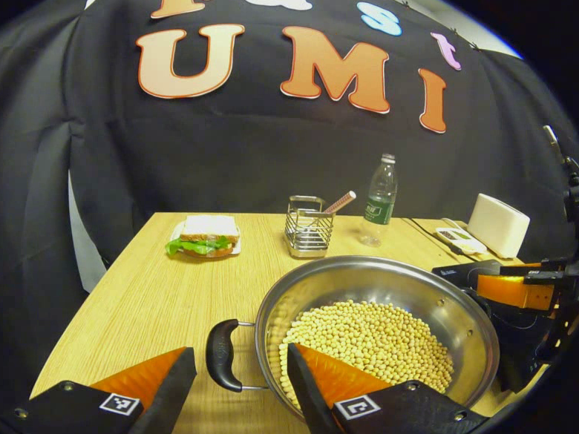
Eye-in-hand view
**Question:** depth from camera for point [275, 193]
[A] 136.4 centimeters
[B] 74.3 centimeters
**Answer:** B

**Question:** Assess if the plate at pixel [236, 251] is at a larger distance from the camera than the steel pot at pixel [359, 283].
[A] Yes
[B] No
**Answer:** A

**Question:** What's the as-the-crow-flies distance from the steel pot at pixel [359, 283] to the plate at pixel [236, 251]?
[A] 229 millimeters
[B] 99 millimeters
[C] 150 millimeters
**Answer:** A

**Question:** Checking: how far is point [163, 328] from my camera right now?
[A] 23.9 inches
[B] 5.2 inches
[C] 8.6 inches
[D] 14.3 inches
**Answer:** C

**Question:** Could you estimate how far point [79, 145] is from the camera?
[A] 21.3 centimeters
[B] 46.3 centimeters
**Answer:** B

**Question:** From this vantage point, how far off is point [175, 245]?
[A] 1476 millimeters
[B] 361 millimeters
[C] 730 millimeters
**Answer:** B

